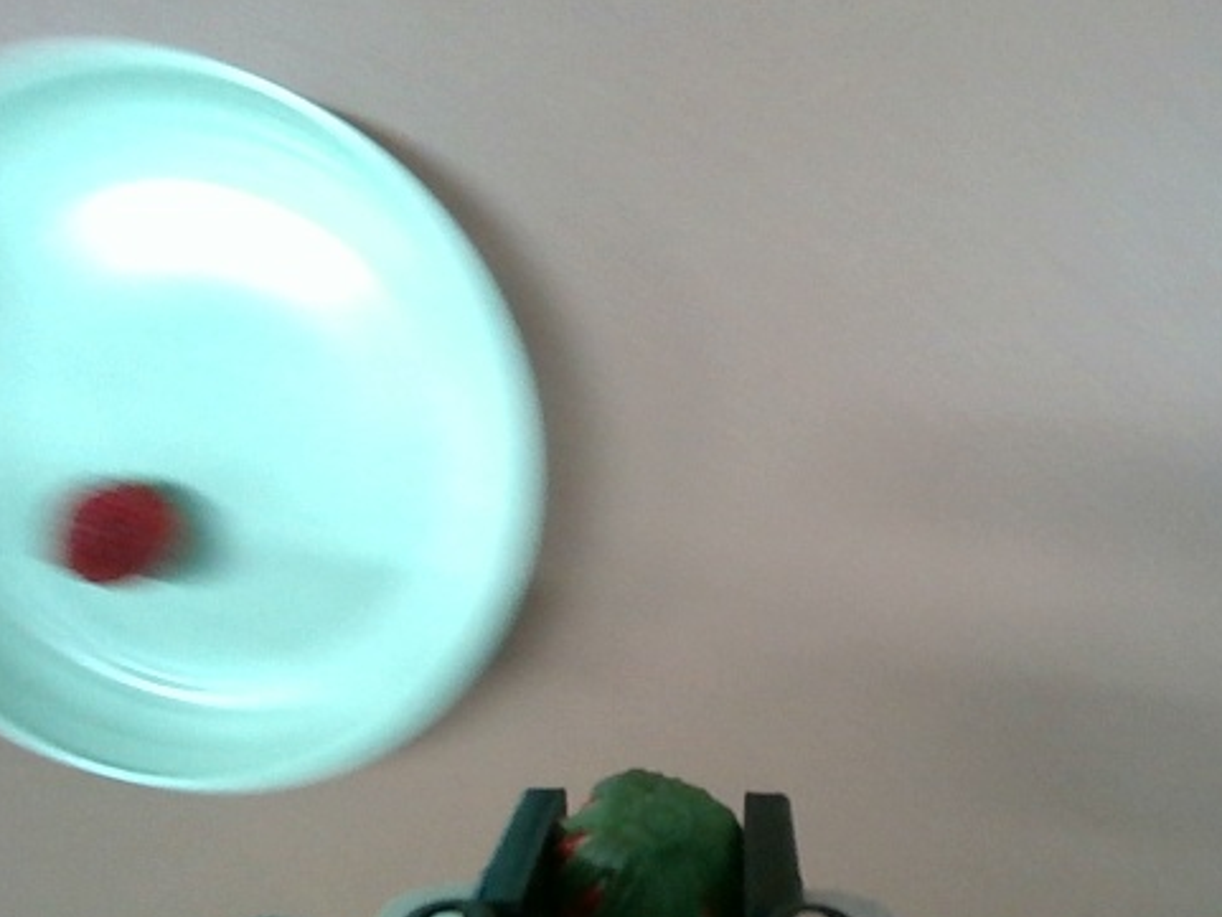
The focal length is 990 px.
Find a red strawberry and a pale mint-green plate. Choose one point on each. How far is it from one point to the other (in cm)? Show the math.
Red strawberry: pixel (123, 529), depth ≈ 26.8 cm
Pale mint-green plate: pixel (166, 275), depth ≈ 26.9 cm
Gap in the image plane ≈ 7.1 cm
Depth gap = 26.9 − 26.8 = 0.1 cm
Distance = √(gap in the image plane² + depth gap²) = √(7.1² + 0.1²) = 7.1 cm
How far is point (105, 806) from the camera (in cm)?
30.9
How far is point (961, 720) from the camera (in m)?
0.293
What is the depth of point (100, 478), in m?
0.282
